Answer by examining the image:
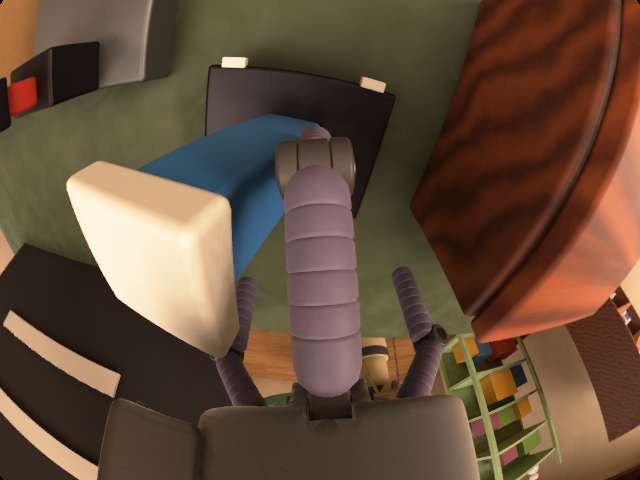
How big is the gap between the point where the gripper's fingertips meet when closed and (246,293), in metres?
0.054

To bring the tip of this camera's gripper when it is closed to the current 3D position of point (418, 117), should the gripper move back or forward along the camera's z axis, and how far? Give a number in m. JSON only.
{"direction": "forward", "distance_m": 0.037}

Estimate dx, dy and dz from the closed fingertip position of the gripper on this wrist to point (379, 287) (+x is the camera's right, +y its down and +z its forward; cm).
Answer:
(7.8, 6.1, 17.4)

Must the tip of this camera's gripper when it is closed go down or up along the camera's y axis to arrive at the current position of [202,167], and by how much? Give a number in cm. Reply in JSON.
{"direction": "up", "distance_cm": 2.3}

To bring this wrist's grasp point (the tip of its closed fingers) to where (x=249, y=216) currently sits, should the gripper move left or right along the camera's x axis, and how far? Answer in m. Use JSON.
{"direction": "left", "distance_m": 0.024}

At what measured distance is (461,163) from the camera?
0.146 metres

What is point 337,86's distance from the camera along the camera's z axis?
0.123 meters

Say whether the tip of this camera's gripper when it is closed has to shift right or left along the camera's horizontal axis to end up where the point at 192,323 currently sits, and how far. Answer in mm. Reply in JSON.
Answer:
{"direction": "left", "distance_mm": 33}

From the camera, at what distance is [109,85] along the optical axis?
99 millimetres

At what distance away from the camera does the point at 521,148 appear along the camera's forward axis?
0.300 ft

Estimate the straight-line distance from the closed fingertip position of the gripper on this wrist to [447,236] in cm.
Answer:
9.5

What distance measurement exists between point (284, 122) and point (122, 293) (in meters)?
0.112

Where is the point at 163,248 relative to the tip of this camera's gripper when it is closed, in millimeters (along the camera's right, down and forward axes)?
(-28, -1, -97)

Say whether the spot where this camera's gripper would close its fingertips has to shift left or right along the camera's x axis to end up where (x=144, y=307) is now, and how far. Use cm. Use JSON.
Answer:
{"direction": "left", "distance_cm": 5.5}

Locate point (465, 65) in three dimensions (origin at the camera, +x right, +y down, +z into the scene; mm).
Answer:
(116, -139, 130)

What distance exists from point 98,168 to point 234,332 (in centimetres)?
6.3

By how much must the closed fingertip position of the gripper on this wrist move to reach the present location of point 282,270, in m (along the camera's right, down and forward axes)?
(-0.045, 0.034, 0.146)

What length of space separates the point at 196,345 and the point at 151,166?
5.6 centimetres

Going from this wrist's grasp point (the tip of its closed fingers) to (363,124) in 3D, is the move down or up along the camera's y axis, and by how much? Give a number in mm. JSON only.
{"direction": "up", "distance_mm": 76}

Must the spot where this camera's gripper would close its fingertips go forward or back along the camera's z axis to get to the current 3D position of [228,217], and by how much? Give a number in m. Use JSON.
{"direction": "back", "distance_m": 0.089}
